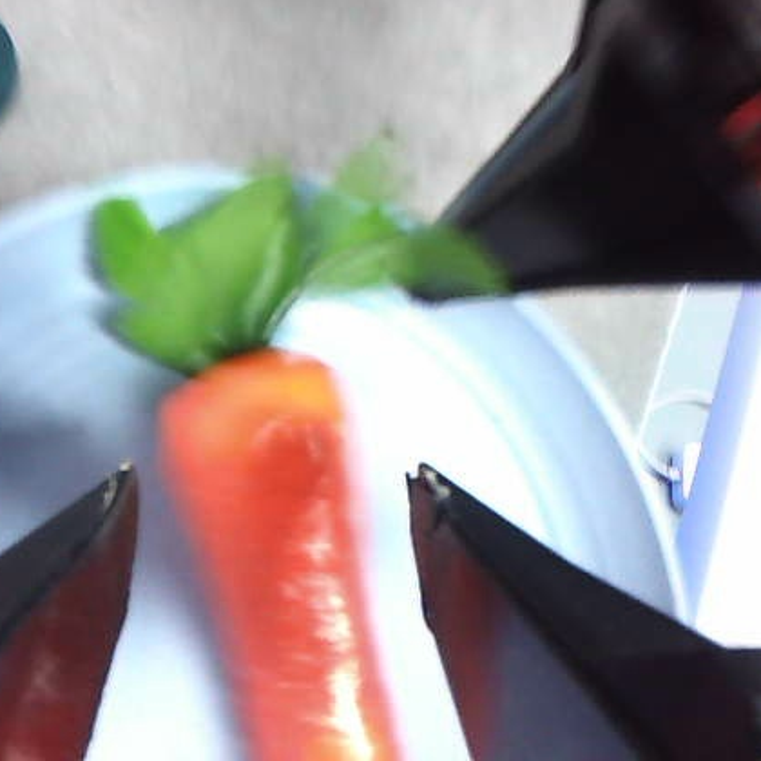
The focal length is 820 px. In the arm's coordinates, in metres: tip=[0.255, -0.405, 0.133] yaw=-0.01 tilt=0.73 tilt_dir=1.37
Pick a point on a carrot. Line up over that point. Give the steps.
Carrot: pixel (272, 564)
Spot straight below the gripper: (211, 554)
Error right in the image ≈ -0.003 m
Error up in the image ≈ -0.012 m
Image right, in the arm's axes = (cos(yaw), sin(yaw)) = (cos(-0.01), sin(-0.01)) = (1.000, -0.010)
Image up, in the arm's axes = (-sin(yaw), cos(yaw)) = (0.010, 1.000)
Move = error right × image right + error up × image up = -0.003 × (1.000, -0.010) + (-0.012) × (0.010, 1.000) = (-0.003, -0.012) m
Goal = tip + move = (0.255, -0.405) + (-0.003, -0.012) = (0.252, -0.417) m
Length of the move = √((-0.003)² + (-0.012)²) = 0.012 m
Lined up before moving (within 0.02 m)? 0.012 < 0.02, so yes
